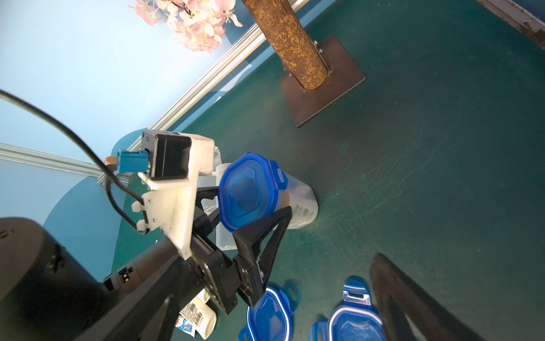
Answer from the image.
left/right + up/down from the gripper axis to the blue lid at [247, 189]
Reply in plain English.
To center the blue lid at [247, 189] on the tool axis, the gripper moves 1.2 in to the left and 1.6 in down.

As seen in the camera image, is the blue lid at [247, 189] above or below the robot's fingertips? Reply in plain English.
In the camera image, the blue lid at [247, 189] is above the robot's fingertips.

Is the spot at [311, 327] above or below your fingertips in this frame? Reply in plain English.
In the frame, the spot at [311, 327] is below the fingertips.

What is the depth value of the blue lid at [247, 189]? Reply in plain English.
The blue lid at [247, 189] is at a depth of 8.8 in.

